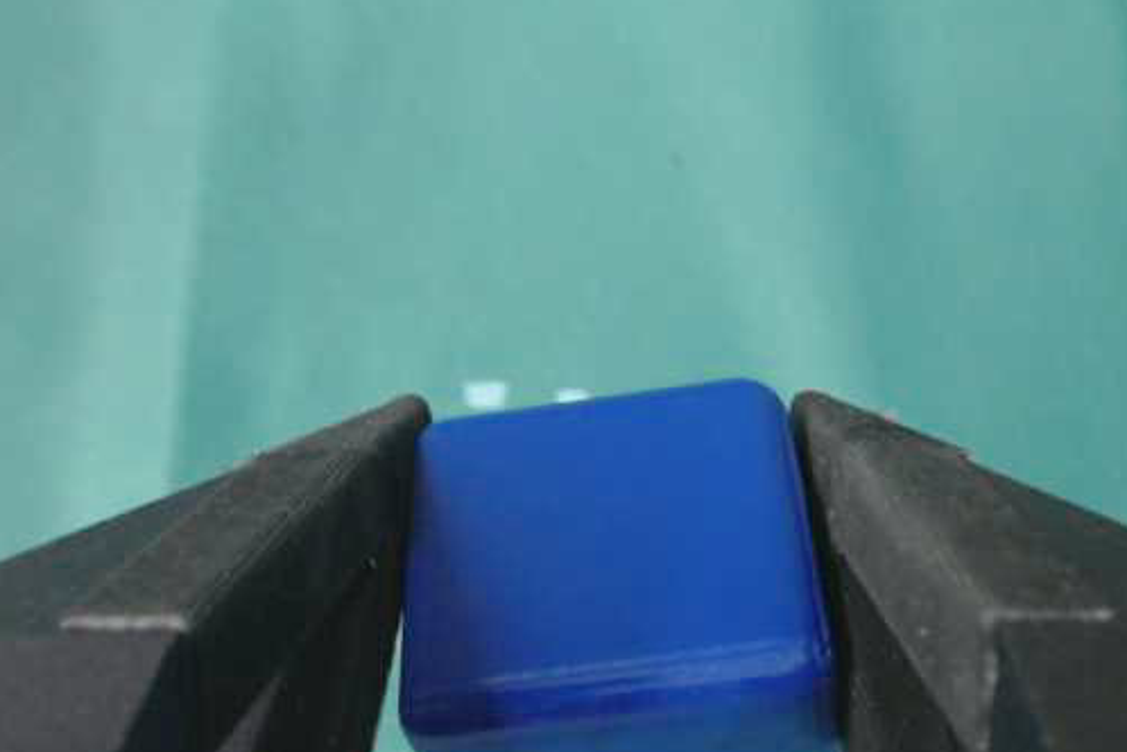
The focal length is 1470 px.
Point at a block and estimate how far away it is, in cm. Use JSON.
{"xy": [612, 603], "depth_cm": 13.3}
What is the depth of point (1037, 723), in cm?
8.1
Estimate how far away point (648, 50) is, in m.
0.378
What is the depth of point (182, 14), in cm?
36.9
